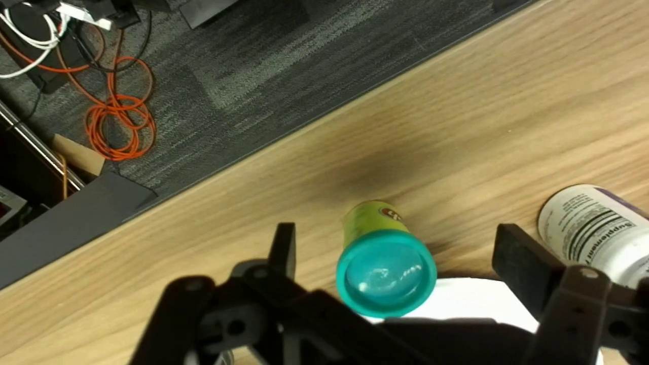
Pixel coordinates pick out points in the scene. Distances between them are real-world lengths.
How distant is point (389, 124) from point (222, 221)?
0.391 feet

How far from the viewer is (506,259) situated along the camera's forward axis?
0.487 ft

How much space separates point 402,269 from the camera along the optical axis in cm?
19.0

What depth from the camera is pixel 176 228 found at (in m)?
0.24

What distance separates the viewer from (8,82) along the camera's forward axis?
124.0cm

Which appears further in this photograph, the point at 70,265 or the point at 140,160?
the point at 140,160

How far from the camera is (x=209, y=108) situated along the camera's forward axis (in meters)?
1.28

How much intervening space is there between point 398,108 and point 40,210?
1493 millimetres

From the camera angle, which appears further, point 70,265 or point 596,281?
point 70,265

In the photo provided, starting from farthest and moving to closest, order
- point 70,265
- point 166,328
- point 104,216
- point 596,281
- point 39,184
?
point 39,184 > point 104,216 > point 70,265 > point 596,281 > point 166,328

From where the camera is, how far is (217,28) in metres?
1.18

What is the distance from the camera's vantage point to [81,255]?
0.24 metres

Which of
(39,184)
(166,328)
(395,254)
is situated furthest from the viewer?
(39,184)

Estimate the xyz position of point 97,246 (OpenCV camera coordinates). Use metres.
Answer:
(-0.149, 0.040, 0.242)

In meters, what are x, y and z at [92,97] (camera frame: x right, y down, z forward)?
(-0.790, -0.294, 1.259)

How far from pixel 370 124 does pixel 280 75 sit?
109.7 cm

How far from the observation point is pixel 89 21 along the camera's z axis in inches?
44.91

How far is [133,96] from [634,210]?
1.38 metres

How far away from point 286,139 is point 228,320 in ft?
0.41

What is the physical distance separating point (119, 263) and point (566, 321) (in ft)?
0.83

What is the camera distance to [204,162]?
1.37m

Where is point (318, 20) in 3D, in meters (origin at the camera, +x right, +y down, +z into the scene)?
(-0.024, -0.520, 1.175)

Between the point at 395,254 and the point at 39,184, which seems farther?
the point at 39,184
